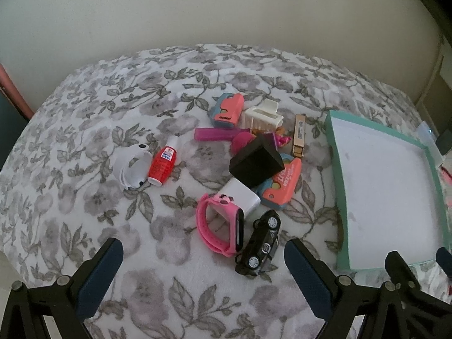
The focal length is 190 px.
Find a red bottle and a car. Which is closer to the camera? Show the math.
Red bottle: at (164, 161), depth ~ 24.7 cm
Car: at (254, 259), depth ~ 16.6 cm
Compare the depths: 16.6 < 24.7
Closer to the camera: car
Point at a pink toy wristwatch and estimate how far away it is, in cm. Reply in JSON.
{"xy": [223, 203], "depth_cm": 18.3}
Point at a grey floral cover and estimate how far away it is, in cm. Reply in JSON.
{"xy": [176, 310], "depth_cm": 17.9}
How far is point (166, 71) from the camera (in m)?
0.392
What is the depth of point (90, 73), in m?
0.498
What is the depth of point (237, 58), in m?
0.378
